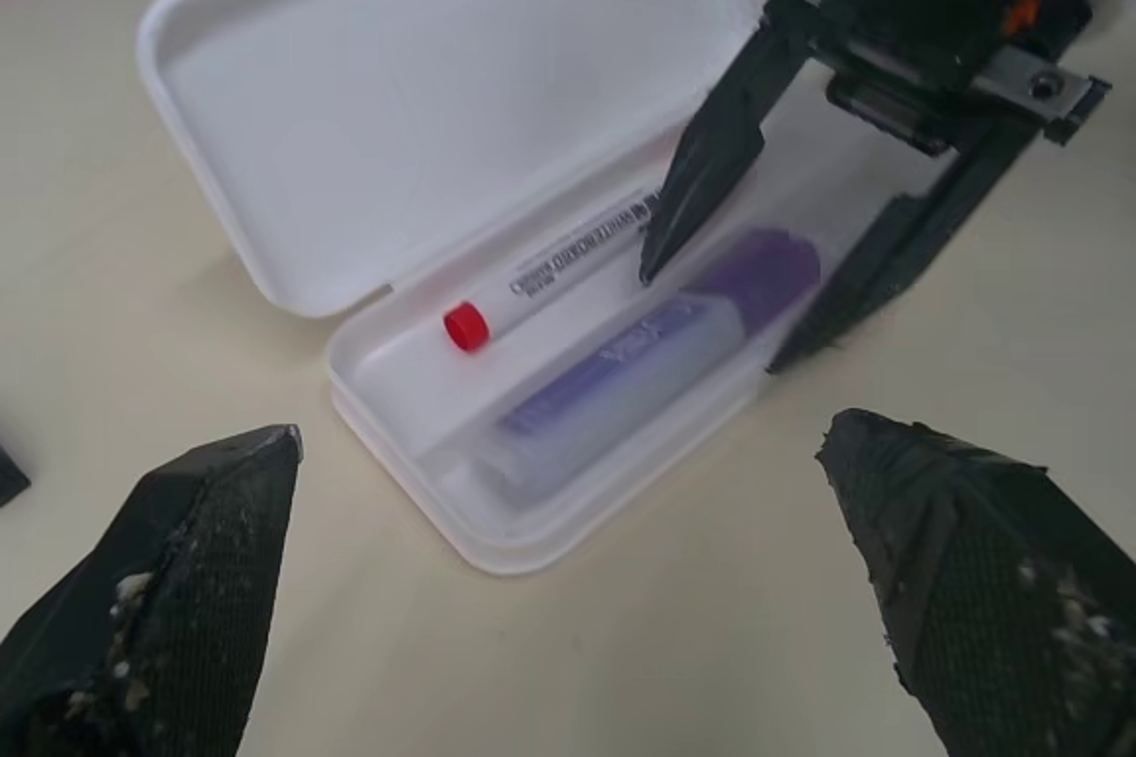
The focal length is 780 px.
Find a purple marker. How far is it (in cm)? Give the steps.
Location: (576, 418)
Endpoints: (493, 482), (807, 243)
Size in the image = sqrt((807 - 493)^2 + (482 - 243)^2) = 395 px
True size ≈ 11.5 cm
Distance from the camera = focal length * true size / size in the image = 780 * 11.5 / 395 = 22.7 cm
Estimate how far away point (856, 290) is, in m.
0.20
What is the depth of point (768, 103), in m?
0.21
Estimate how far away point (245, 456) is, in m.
0.08
